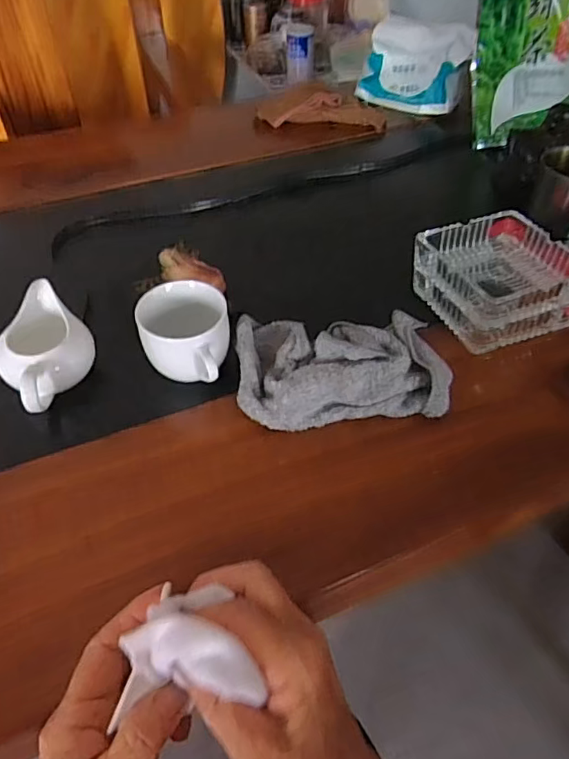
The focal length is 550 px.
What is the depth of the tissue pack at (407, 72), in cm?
84.1
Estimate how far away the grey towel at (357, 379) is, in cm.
47.6
